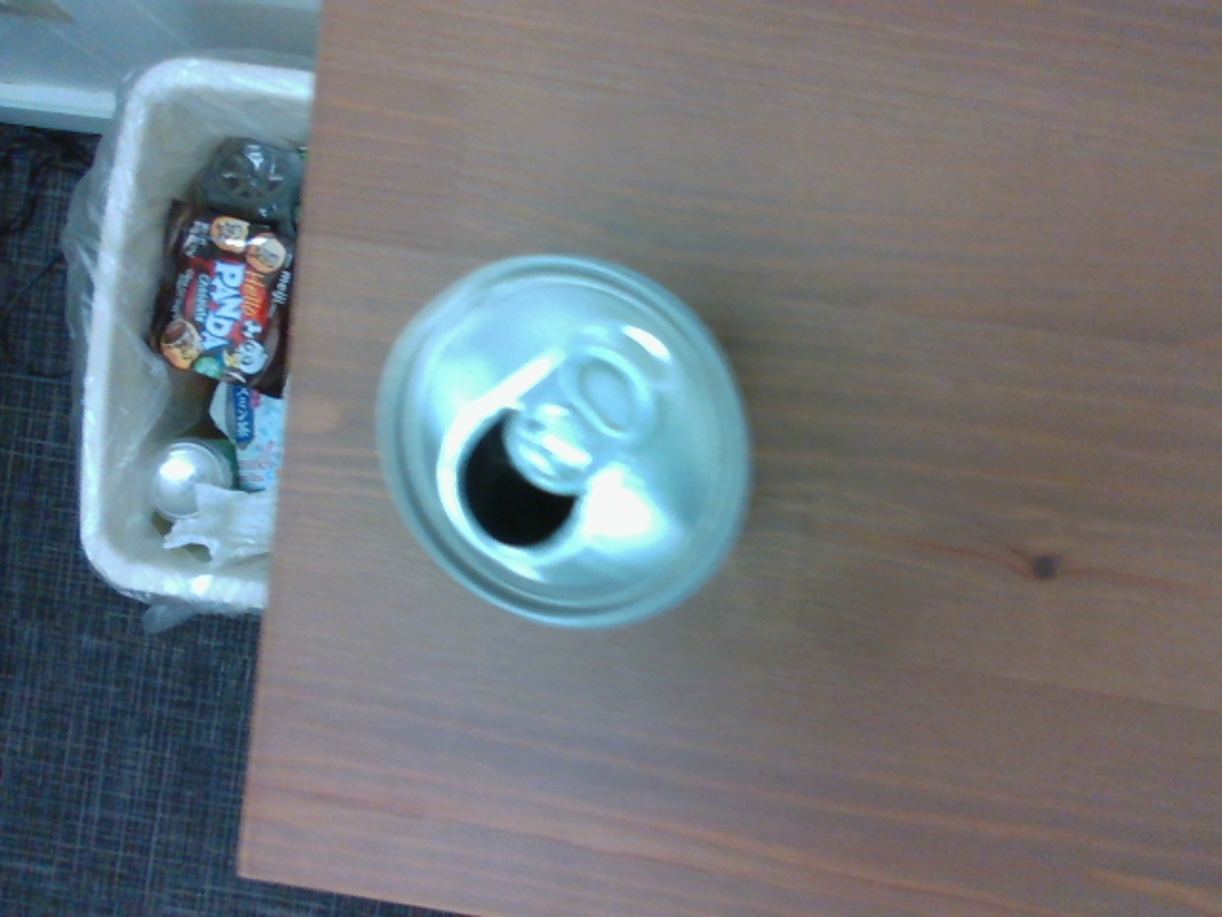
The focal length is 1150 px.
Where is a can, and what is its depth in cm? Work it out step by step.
Location: (188, 463)
Edges: (152, 493), (229, 455)
Apparent span = √((229 - 152)² + (493 - 455)²) = 86 px
Actual span ≈ 5.5 cm
Depth = focal length · actual span / apparent span = 1150 · 5.5 / 86 = 73.5 cm
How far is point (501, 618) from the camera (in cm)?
31.6
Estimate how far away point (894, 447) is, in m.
0.31
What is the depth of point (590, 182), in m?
0.31
